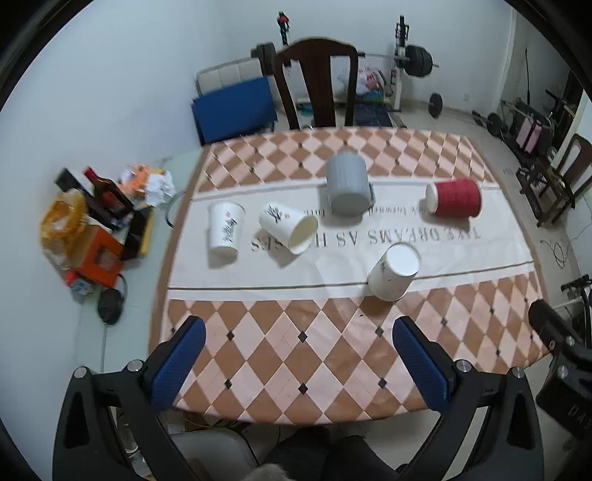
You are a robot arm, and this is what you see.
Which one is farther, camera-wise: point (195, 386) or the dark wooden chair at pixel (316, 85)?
the dark wooden chair at pixel (316, 85)
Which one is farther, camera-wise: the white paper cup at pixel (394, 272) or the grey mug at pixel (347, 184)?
the grey mug
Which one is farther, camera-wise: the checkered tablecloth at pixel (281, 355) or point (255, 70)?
point (255, 70)
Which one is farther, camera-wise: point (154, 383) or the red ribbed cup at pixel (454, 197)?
the red ribbed cup at pixel (454, 197)
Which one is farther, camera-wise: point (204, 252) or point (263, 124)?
point (263, 124)
